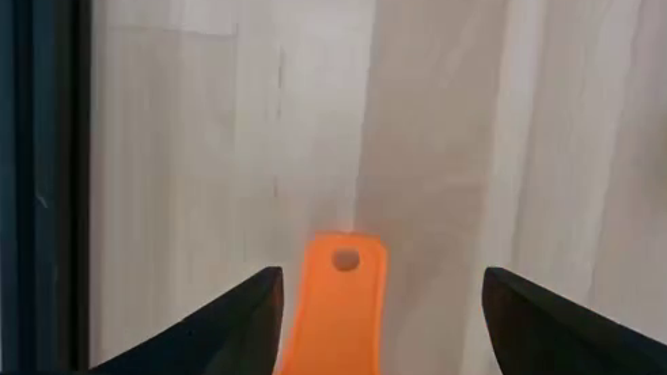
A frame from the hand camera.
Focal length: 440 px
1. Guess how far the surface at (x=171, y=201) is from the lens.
165 millimetres
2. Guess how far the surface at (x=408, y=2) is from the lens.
156 millimetres
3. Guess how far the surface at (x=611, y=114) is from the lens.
158 millimetres
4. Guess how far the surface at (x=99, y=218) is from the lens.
166 millimetres
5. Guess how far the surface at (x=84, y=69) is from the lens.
158 millimetres
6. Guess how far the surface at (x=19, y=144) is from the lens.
149 millimetres
